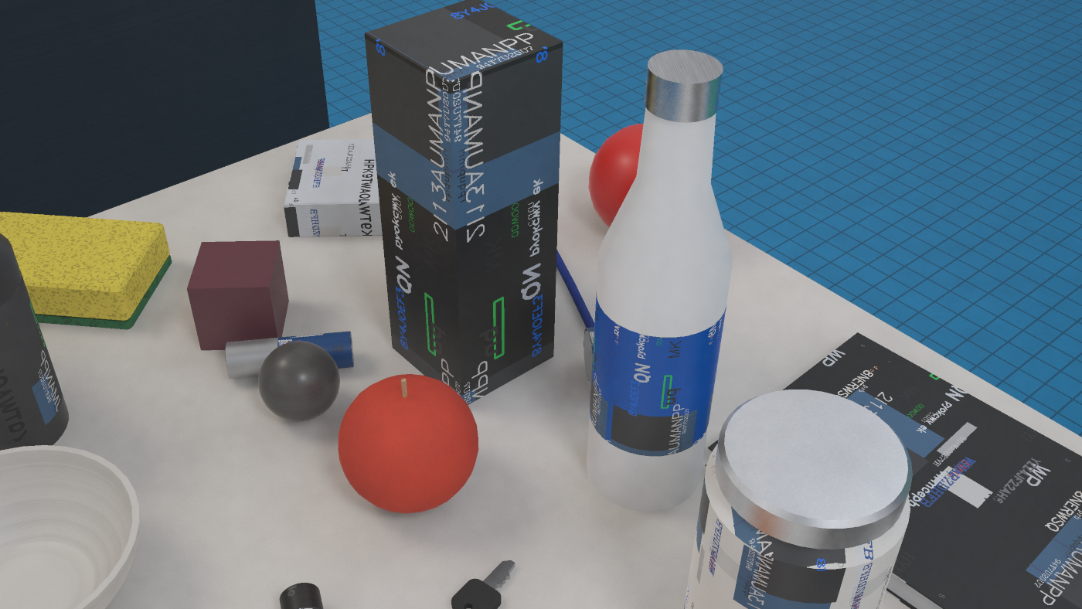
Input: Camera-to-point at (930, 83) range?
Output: 240.4 centimeters
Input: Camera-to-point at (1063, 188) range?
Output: 207.6 centimeters
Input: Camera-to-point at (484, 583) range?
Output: 52.3 centimeters
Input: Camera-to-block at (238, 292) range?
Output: 63.1 centimeters
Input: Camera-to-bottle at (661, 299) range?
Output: 48.0 centimeters
